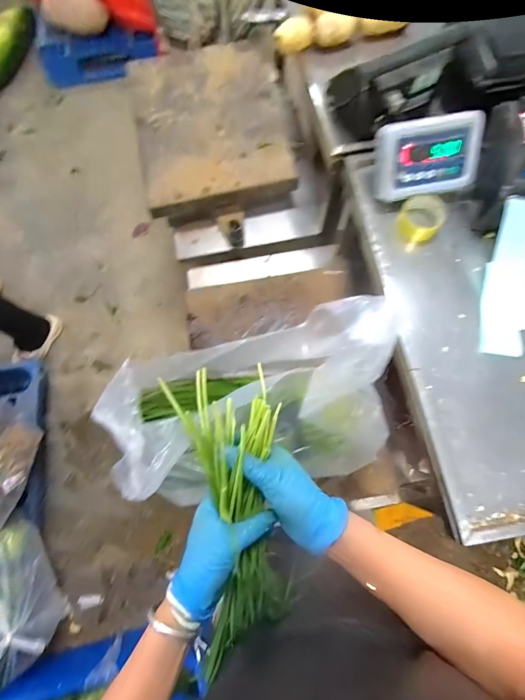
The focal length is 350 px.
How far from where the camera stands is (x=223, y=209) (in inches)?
45.31

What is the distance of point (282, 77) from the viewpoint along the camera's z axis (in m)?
1.34

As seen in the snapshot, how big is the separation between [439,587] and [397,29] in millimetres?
1225

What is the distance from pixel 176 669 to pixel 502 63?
1215 millimetres

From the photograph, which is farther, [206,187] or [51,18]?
[51,18]

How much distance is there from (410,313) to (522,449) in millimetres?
314

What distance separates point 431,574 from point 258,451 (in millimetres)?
201

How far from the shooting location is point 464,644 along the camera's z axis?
30.2 centimetres

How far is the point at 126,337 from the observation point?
152.8cm

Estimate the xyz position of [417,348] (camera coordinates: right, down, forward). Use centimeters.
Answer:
(30.2, -0.2, 68.4)

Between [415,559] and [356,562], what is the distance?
2.20 inches

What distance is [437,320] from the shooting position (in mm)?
708

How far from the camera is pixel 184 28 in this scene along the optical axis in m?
1.66

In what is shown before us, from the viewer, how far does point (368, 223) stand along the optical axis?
0.74 meters

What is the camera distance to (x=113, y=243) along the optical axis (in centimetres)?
166.1

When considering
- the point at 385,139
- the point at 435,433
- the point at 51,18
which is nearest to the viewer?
the point at 435,433

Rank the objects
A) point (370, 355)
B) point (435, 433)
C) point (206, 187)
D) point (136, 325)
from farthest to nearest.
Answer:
point (136, 325), point (206, 187), point (435, 433), point (370, 355)

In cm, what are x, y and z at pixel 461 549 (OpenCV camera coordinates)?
(72.1, 72.3, 127.3)

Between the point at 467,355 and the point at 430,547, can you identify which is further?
the point at 430,547

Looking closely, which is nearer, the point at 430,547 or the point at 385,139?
the point at 385,139

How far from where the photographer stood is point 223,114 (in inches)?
44.94

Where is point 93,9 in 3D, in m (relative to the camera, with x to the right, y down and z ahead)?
(-0.874, -1.765, 1.821)

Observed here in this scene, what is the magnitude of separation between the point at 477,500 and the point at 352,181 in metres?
0.69
